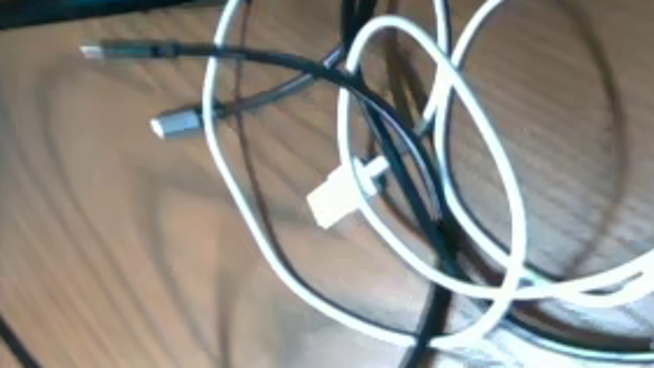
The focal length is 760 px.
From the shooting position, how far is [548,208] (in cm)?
21.5

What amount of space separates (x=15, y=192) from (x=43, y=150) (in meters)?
0.033

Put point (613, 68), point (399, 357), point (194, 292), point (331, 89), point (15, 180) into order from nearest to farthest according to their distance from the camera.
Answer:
point (613, 68) → point (399, 357) → point (331, 89) → point (194, 292) → point (15, 180)

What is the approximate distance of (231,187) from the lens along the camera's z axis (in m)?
0.289

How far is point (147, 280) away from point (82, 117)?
95mm

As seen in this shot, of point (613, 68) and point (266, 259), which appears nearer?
point (613, 68)

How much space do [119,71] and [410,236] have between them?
17.7 cm

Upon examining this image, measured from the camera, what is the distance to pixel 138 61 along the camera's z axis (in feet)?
1.117

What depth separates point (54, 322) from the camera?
0.364 meters

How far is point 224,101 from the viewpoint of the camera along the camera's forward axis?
302 millimetres

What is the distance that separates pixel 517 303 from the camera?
0.220 m

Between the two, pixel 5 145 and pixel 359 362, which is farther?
pixel 5 145

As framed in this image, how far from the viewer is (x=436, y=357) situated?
0.235 meters

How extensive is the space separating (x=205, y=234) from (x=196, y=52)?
0.076 meters

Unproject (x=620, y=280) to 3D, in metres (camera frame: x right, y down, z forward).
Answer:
(0.076, 0.025, 0.202)

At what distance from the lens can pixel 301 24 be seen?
279 millimetres

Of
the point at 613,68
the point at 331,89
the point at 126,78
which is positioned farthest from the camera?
the point at 126,78

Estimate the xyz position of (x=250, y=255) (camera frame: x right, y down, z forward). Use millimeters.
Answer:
(-29, 26, 287)

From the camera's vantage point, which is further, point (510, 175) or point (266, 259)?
point (266, 259)

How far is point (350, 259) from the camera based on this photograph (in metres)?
0.257

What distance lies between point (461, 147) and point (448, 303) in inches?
1.85

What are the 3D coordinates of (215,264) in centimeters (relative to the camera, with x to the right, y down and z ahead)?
(-4.4, 3.0, 29.8)

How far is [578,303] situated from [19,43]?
13.05 inches
